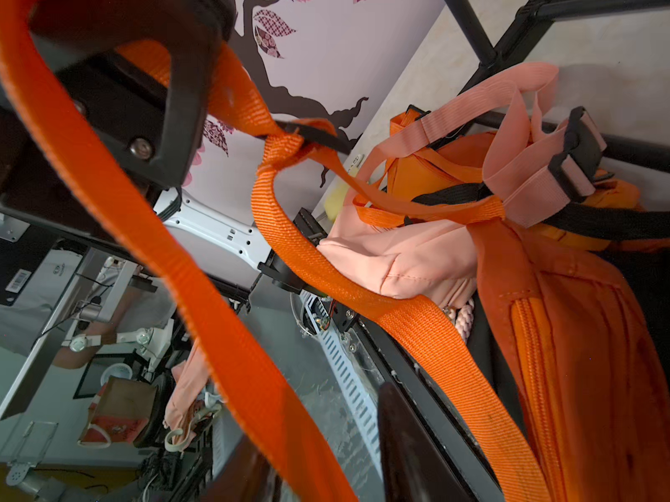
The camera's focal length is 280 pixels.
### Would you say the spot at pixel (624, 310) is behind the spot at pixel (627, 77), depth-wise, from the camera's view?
No

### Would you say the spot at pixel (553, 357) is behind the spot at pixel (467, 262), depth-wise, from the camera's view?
No

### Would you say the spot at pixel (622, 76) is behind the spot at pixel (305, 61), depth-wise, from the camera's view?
No

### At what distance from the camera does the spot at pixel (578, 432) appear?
0.149 meters

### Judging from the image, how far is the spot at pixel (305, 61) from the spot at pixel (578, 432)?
0.734 meters

